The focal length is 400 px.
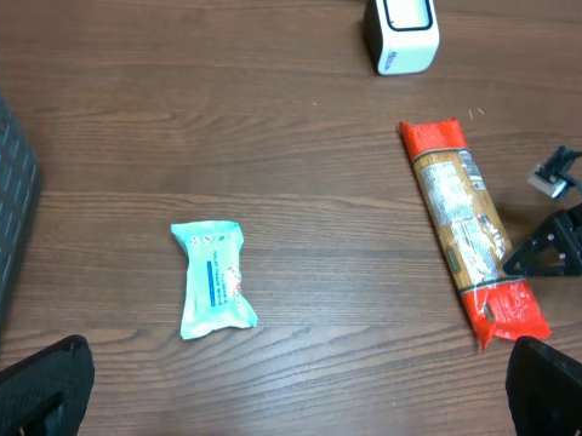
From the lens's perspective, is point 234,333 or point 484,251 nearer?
point 234,333

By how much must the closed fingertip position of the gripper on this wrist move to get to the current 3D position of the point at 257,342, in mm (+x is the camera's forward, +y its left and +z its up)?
(328, 35, -100)

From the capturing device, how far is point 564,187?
427mm

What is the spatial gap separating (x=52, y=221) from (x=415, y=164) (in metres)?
0.453

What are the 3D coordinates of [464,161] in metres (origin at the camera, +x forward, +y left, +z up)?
(0.514, -0.228, 0.074)

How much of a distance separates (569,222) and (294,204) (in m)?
0.294

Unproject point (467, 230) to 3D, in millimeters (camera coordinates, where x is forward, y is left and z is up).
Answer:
(462, -208, -15)

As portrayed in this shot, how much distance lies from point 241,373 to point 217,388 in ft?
0.091

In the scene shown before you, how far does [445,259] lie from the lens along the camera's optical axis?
0.488 meters

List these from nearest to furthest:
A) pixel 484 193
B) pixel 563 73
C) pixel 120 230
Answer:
pixel 120 230
pixel 484 193
pixel 563 73

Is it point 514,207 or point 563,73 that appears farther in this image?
point 563,73

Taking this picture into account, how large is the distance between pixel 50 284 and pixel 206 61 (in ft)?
1.186

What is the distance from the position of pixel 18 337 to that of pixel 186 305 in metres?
0.173

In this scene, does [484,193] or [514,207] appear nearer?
[484,193]

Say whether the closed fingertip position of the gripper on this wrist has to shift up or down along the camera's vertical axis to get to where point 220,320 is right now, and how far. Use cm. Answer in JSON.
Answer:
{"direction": "down", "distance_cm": 7.0}

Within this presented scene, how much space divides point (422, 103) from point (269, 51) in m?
0.243

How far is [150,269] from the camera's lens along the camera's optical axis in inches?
17.37

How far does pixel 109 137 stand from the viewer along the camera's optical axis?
1.649 feet

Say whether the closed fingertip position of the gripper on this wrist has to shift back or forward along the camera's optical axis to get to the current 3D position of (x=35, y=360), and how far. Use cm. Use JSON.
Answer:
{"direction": "back", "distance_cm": 1.7}

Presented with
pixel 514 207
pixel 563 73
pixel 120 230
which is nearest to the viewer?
pixel 120 230

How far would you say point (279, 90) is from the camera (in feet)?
1.855

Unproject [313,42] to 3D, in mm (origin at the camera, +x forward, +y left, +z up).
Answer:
(611, -35, 272)

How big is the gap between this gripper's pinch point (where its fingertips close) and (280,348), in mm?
345

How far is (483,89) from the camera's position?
2.016 ft

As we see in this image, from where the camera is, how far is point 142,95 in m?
0.535

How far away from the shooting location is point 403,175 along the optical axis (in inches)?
20.91

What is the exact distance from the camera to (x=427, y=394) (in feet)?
1.381
